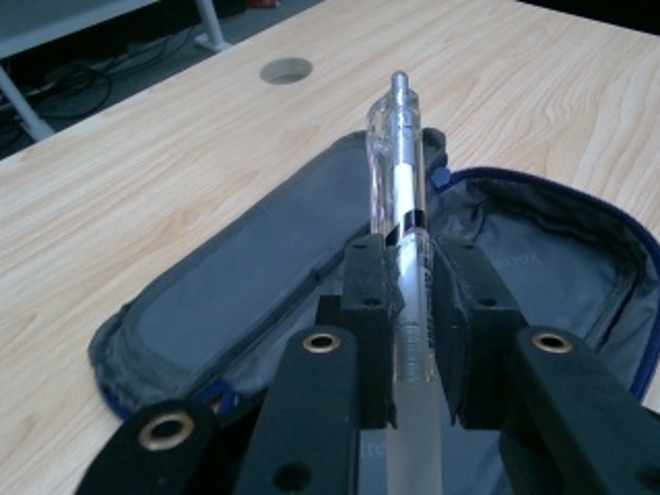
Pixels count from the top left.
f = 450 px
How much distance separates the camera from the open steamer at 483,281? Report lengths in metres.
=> not in the image
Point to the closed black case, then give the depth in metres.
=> closed black case not visible
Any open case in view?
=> yes
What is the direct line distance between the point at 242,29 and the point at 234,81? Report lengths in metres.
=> 1.709
